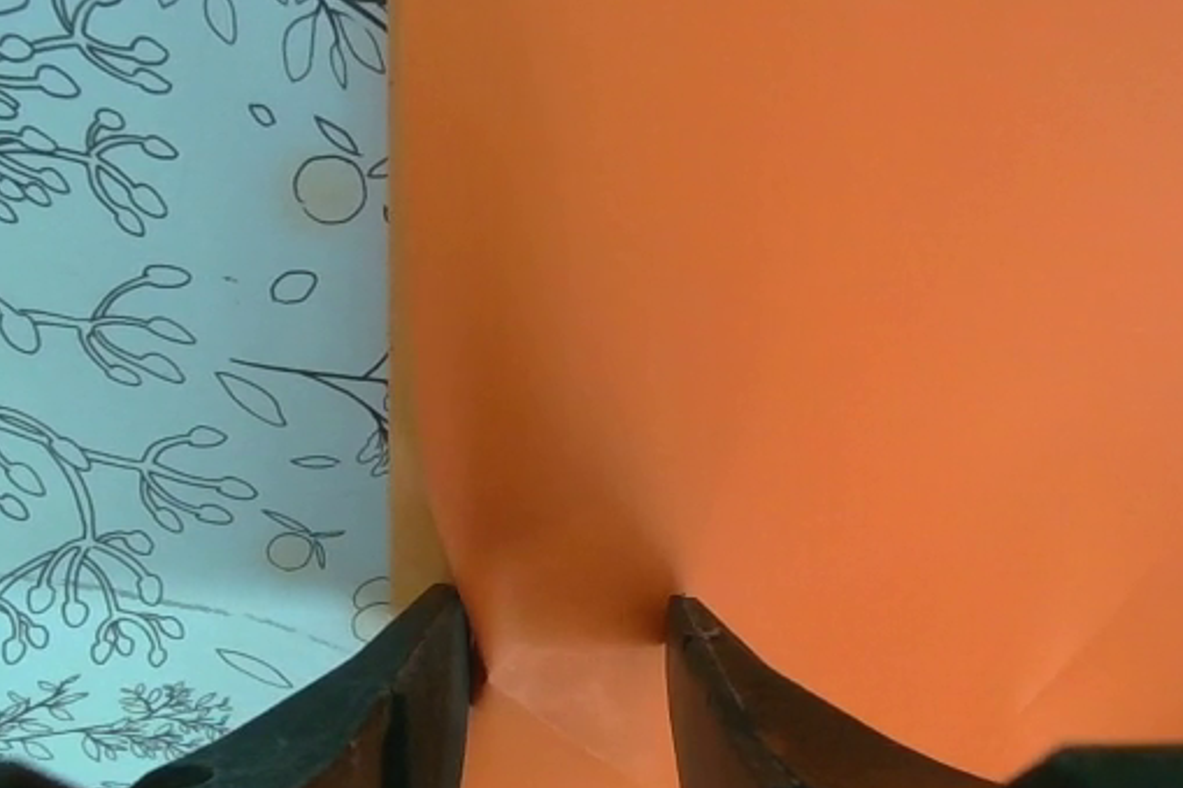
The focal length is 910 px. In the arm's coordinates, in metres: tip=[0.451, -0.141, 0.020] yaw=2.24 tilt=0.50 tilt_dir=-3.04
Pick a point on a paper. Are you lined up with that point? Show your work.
Paper: at (847, 284)
Where the gripper would land: (561, 601)
Error right in the image ≈ 0.044 m
Error up in the image ≈ 0.051 m
Image right, in the arm's axes = (cos(yaw), sin(yaw)) = (cos(2.24), sin(2.24)) = (-0.620, 0.784)
Image up, in the arm's axes = (-sin(yaw), cos(yaw)) = (-0.784, -0.620)
Move = error right · image right + error up · image up = 0.044 · (-0.620, 0.784) + 0.051 · (-0.784, -0.620) = (-0.067, 0.003) m
New position = tip + move = (0.451, -0.141) + (-0.067, 0.003) = (0.384, -0.138) m
Length of the move = √((-0.067)² + 0.003²) = 0.067 m
Lined up (within 0.02 m)? 0.067 ≥ 0.02, so no
